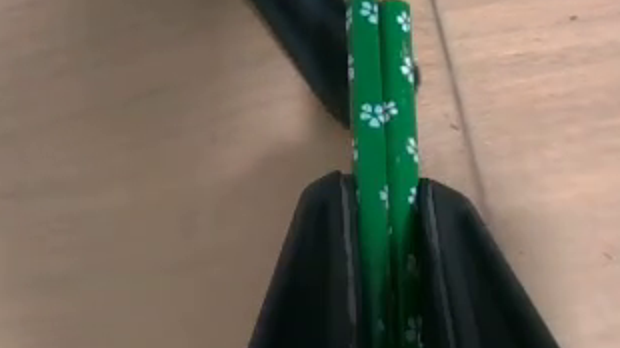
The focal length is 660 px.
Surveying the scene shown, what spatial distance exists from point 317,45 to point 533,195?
71mm

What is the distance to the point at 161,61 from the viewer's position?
194mm

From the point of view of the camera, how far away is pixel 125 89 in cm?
19.1

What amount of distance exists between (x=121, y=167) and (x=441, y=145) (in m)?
0.09

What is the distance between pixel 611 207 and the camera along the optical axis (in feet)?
0.57

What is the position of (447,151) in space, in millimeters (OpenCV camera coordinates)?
(38, -6, 179)

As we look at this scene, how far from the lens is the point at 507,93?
18.5cm

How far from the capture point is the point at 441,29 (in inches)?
7.59

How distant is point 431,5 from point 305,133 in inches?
2.17

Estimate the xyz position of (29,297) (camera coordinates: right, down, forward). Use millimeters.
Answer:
(-73, 33, 172)

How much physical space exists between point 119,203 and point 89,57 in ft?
0.15

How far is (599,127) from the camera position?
0.18 metres

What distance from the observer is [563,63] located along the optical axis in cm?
18.7

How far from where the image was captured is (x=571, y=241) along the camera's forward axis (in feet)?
0.56

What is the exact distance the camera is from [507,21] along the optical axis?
193 mm

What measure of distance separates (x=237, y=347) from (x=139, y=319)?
27 mm

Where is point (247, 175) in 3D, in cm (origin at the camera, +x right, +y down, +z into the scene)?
(-1.7, 0.1, 18.0)

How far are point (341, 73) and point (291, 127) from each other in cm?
2.1
